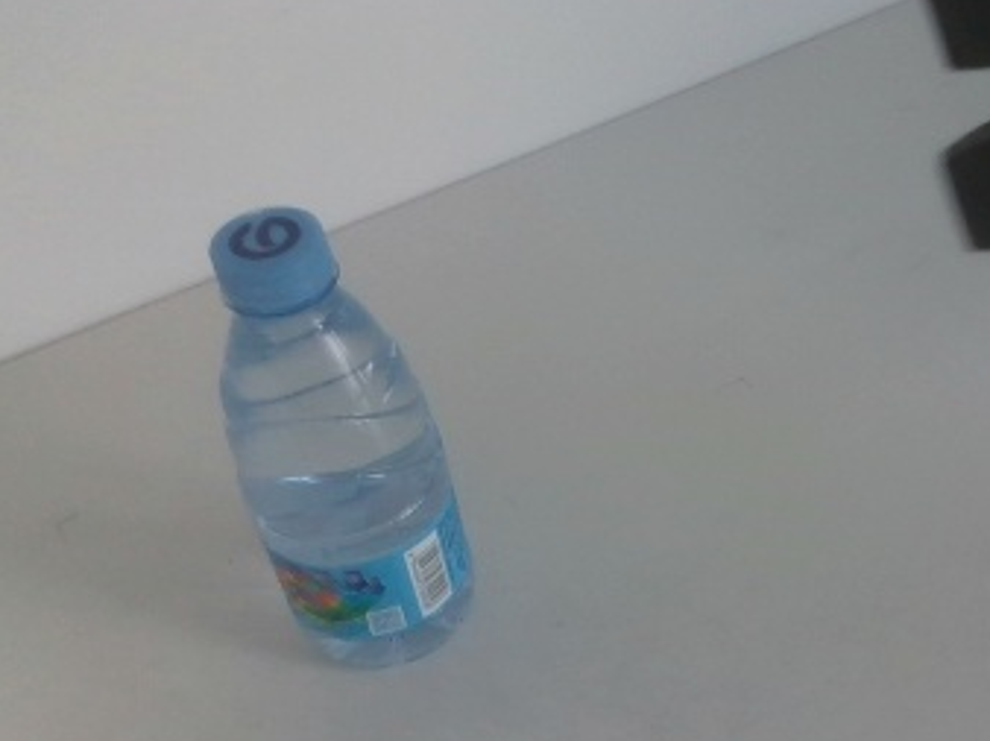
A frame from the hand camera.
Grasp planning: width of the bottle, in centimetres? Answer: 6.0 cm
